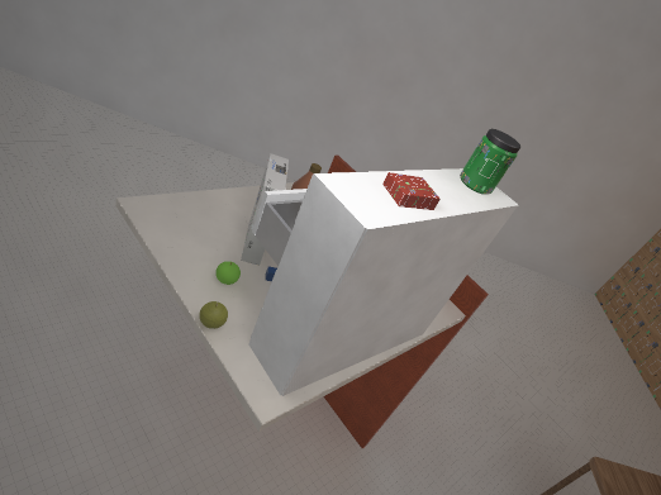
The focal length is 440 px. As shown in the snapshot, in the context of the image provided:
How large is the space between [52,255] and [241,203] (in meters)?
1.311

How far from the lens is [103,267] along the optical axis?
229.1 centimetres

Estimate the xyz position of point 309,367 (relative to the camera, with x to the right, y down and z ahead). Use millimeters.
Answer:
(-46, 266, 968)

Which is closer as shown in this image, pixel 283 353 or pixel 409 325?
pixel 283 353

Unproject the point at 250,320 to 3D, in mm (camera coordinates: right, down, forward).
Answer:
(-204, 188, 1127)

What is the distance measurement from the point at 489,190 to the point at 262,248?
63.0 cm

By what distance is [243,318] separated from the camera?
44.35 inches

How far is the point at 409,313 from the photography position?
1.112 meters

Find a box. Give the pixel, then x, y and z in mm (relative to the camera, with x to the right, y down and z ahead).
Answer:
(410, 191), at (149, -102, 809)

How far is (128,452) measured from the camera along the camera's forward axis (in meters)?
1.661

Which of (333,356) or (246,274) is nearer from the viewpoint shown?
(333,356)

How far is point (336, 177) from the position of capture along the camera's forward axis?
0.807 metres

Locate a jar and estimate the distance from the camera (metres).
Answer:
(489,161), 0.956 metres

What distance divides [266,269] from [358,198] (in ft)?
1.939

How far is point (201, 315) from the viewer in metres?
1.037

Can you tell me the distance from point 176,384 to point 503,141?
5.457ft

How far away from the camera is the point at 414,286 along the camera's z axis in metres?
1.005

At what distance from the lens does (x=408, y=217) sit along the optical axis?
0.792 meters
